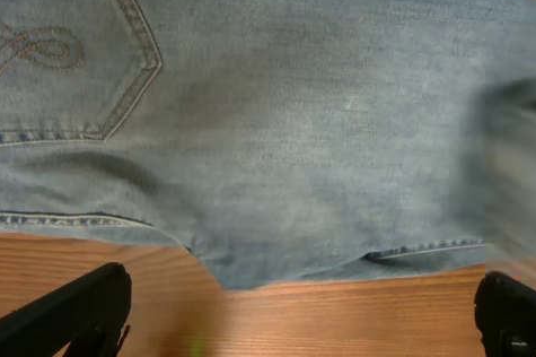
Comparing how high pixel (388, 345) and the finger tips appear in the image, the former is lower.
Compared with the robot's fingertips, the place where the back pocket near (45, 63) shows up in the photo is higher.
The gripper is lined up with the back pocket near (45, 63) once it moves 6.2 inches left and 1.0 inches up.
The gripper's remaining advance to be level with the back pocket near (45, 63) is 6.0 inches.
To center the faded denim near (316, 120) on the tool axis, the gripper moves 0.3 inches right and 0.8 inches down.
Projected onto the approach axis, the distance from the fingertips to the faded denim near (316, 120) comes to 6.8 inches.
